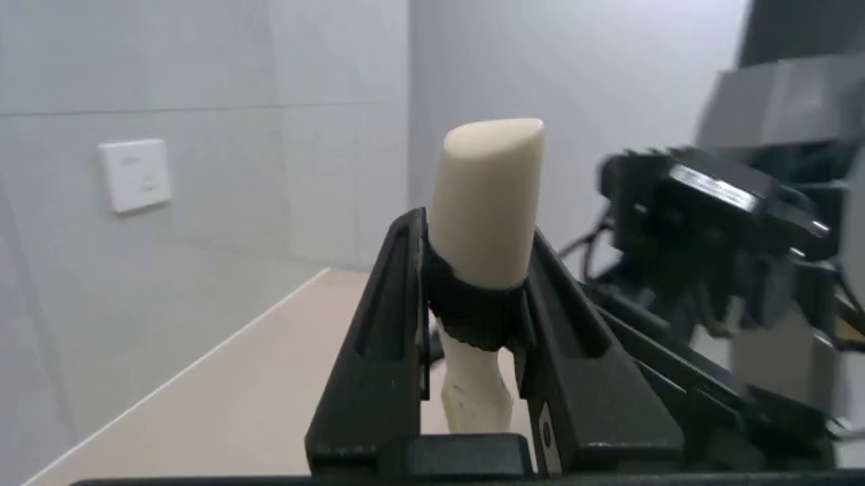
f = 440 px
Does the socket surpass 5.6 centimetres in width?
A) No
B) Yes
B
